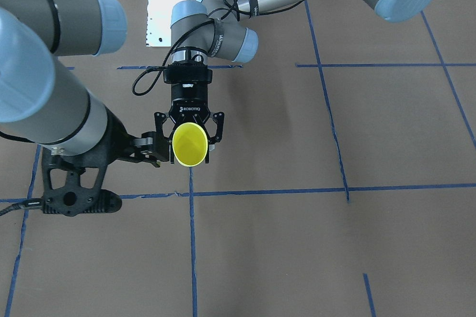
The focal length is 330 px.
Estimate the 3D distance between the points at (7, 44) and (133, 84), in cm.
75.9
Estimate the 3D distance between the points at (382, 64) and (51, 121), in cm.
103.0
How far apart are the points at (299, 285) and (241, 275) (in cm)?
13.4
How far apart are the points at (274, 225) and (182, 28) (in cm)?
49.8
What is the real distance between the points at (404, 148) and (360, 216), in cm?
25.2
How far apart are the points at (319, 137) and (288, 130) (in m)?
0.087
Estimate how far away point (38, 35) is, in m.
0.335
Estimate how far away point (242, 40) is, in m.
0.712
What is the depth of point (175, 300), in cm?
73.4
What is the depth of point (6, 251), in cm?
75.9
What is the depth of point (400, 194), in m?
0.857
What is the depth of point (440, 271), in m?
0.781
